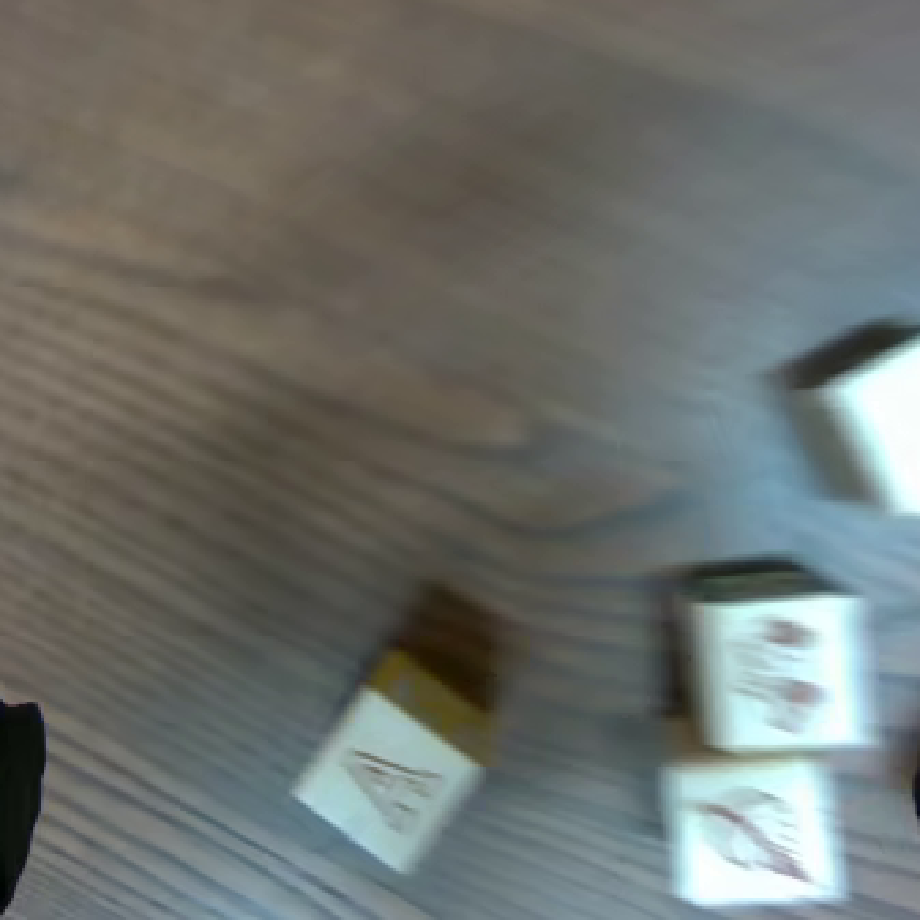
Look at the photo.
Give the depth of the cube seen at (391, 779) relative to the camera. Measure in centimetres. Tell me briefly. The z-distance from the camera to the cube seen at (391, 779) is 19 cm.
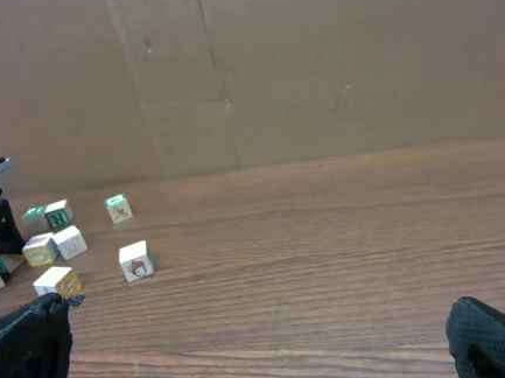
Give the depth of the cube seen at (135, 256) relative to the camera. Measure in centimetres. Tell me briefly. The z-distance from the camera to the cube seen at (135, 256) is 42 cm.
